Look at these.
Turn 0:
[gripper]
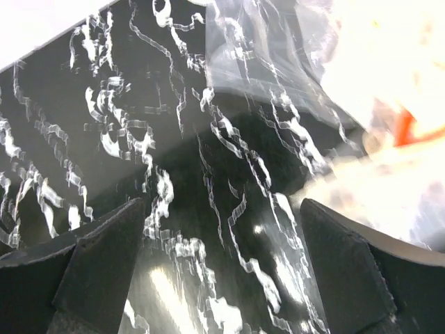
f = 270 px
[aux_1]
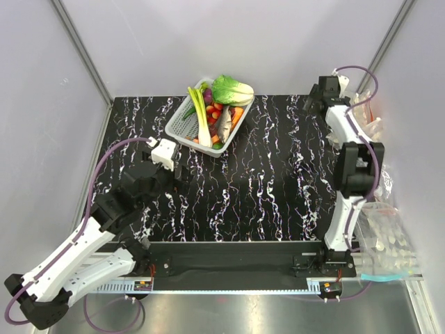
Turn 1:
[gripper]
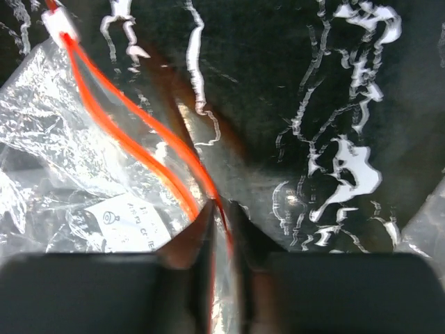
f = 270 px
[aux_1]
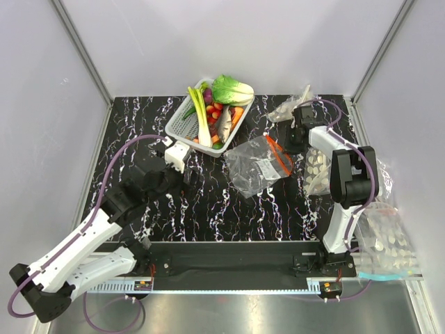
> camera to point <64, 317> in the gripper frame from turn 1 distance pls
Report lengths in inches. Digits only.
1.2
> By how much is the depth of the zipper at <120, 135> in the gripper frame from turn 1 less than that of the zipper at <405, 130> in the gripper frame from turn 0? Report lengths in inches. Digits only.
1.6
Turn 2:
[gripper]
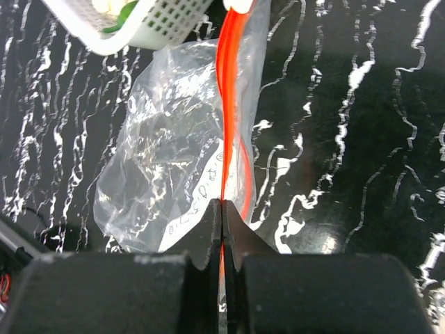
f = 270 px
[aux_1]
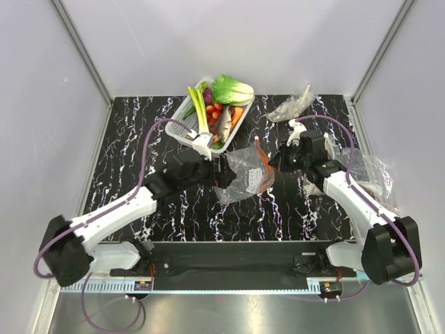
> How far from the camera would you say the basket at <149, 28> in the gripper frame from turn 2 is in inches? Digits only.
10.2
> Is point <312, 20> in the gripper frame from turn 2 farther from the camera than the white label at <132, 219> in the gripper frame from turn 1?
yes
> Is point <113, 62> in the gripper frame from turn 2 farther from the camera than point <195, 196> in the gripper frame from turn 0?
yes
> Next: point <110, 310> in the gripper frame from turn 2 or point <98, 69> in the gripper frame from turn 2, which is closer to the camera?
point <110, 310> in the gripper frame from turn 2
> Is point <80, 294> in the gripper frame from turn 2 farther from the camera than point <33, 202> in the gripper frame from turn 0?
no
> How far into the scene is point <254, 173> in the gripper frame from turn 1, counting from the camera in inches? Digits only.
6.9
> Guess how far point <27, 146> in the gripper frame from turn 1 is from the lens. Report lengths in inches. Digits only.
8.0
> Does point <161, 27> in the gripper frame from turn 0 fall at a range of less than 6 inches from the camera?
no
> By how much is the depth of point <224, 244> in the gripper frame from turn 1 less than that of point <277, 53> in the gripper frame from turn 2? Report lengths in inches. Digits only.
3.3
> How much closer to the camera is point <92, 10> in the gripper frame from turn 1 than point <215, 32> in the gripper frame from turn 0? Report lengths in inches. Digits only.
5.0
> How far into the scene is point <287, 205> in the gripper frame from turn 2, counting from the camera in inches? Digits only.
10.8
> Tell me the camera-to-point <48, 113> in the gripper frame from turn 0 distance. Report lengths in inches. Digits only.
11.6
